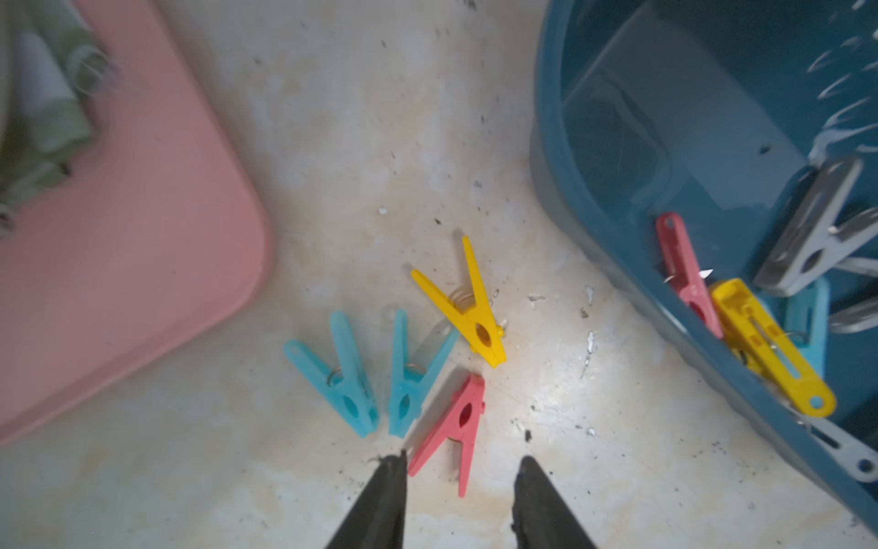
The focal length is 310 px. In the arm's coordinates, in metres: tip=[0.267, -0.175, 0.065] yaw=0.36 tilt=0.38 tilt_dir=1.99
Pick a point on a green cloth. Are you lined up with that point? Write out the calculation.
Green cloth: pixel (87, 77)
Where the gripper would land: (451, 398)
Gap right in the image ≈ -0.153 m
Gap up in the image ≈ 0.130 m
Image right, in the arm's axes = (cos(yaw), sin(yaw)) = (cos(0.36), sin(0.36)) = (0.936, 0.352)
Image up, in the arm's axes = (-sin(yaw), cos(yaw)) = (-0.352, 0.936)
Move = gap right · image right + gap up · image up = -0.153 · (0.936, 0.352) + 0.130 · (-0.352, 0.936) = (-0.189, 0.068) m
Goal = tip + move = (0.267, -0.175) + (-0.189, 0.068) = (0.078, -0.107) m
Length of the move = √((-0.189)² + 0.068²) = 0.201 m
Lined up (within 0.02 m)? 0.201 ≥ 0.02, so no
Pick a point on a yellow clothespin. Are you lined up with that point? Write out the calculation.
Yellow clothespin: pixel (473, 323)
Where the gripper would land: (451, 398)
Gap right in the image ≈ 0.010 m
Gap up in the image ≈ 0.033 m
Image right, in the arm's axes = (cos(yaw), sin(yaw)) = (cos(0.36), sin(0.36)) = (0.936, 0.352)
Image up, in the arm's axes = (-sin(yaw), cos(yaw)) = (-0.352, 0.936)
Move = gap right · image right + gap up · image up = 0.010 · (0.936, 0.352) + 0.033 · (-0.352, 0.936) = (-0.002, 0.034) m
Goal = tip + move = (0.267, -0.175) + (-0.002, 0.034) = (0.265, -0.141) m
Length of the move = √((-0.002)² + 0.034²) = 0.034 m
Lined up (within 0.02 m)? 0.034 ≥ 0.02, so no
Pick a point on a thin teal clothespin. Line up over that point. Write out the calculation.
Thin teal clothespin: pixel (806, 321)
Where the gripper would land: (451, 398)
Gap right in the image ≈ 0.157 m
Gap up in the image ≈ 0.033 m
Image right, in the arm's axes = (cos(yaw), sin(yaw)) = (cos(0.36), sin(0.36)) = (0.936, 0.352)
Image up, in the arm's axes = (-sin(yaw), cos(yaw)) = (-0.352, 0.936)
Move = gap right · image right + gap up · image up = 0.157 · (0.936, 0.352) + 0.033 · (-0.352, 0.936) = (0.135, 0.086) m
Goal = tip + move = (0.267, -0.175) + (0.135, 0.086) = (0.402, -0.089) m
Length of the move = √(0.135² + 0.086²) = 0.160 m
Lined up already (within 0.02 m)? 0.160 ≥ 0.02, so no
